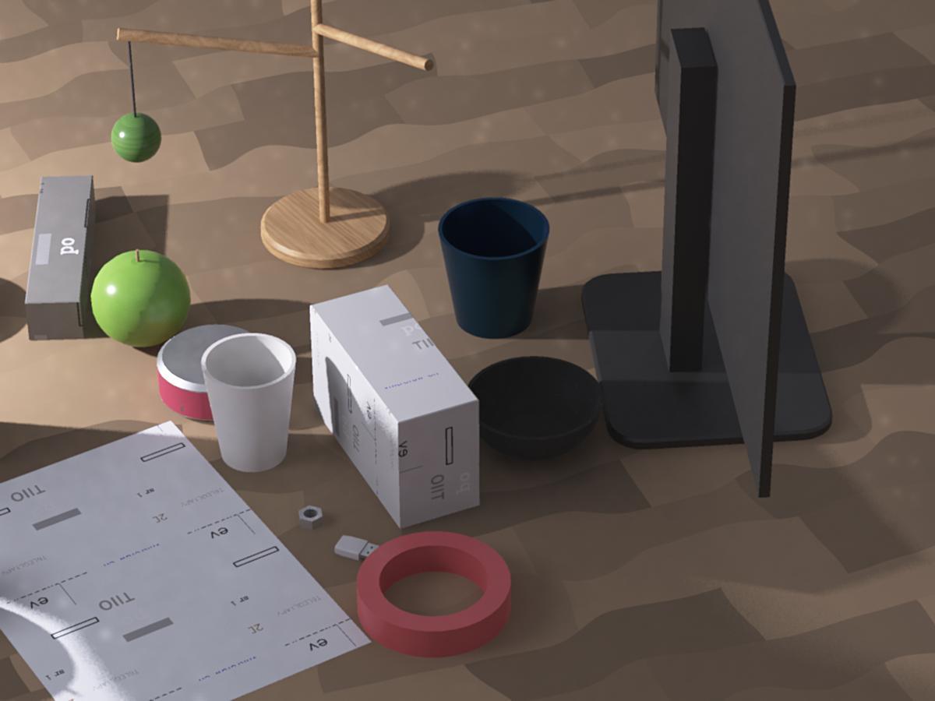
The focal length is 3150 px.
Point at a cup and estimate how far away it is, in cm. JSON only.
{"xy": [493, 263], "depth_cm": 239.8}
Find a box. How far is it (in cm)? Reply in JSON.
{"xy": [61, 258], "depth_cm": 248.5}
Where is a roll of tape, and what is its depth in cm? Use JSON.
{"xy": [434, 628], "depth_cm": 214.3}
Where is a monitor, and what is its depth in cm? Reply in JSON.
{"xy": [714, 254], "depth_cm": 231.0}
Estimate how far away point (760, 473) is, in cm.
215.6
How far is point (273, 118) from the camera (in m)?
2.72
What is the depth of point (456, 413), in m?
2.23
